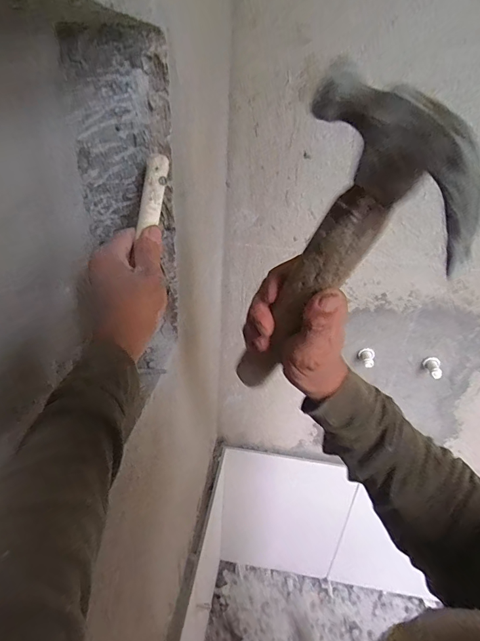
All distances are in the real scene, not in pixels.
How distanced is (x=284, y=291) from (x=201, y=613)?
135.1 centimetres

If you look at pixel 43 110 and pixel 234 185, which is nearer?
pixel 43 110

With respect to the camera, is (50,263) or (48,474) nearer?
(48,474)

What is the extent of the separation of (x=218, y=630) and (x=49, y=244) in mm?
1346

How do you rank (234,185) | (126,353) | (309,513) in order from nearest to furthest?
(126,353)
(234,185)
(309,513)

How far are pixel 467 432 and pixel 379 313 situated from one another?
0.42 m

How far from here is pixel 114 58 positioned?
1.190 ft

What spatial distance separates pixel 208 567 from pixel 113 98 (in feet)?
4.71

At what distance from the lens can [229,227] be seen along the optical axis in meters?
0.77

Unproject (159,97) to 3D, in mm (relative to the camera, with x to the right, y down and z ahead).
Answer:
(-78, -217, 379)

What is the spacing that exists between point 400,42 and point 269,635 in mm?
1574

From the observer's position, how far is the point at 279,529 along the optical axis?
143.4 cm

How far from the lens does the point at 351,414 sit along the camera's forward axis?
34.0 centimetres

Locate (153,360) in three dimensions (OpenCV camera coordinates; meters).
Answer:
(-0.106, 0.049, 0.481)

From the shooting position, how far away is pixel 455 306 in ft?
2.59

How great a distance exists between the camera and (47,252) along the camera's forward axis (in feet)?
1.21

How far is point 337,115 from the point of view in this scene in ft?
0.69

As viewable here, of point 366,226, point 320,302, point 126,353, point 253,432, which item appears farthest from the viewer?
point 253,432

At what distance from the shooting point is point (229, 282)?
81.6 cm

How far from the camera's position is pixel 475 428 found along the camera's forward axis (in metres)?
0.95

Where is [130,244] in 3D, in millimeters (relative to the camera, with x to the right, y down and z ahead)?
(-105, -73, 372)

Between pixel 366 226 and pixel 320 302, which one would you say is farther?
pixel 320 302

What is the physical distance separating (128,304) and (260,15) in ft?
1.83
